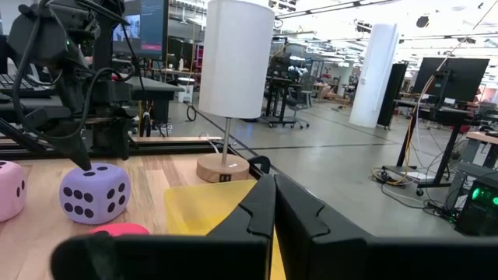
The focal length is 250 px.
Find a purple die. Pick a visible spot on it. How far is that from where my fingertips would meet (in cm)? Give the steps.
Where the fingertips would meet: pixel (274, 183), depth: about 10.9 cm
Purple die: pixel (96, 190), depth: about 40.0 cm
Ahead = object depth - fingertip depth = 40.0 - 10.9 = 29.1 cm
Right of the fingertips: about -25.5 cm
Down from the fingertips: about 6.0 cm
Distance = sqrt(ahead^2 + right^2 + down^2) = sqrt(29.1^2 + (-25.5)^2 + 6.0^2) = 39.2 cm
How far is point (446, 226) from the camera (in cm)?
226.3
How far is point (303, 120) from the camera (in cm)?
544.4
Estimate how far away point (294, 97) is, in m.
5.327
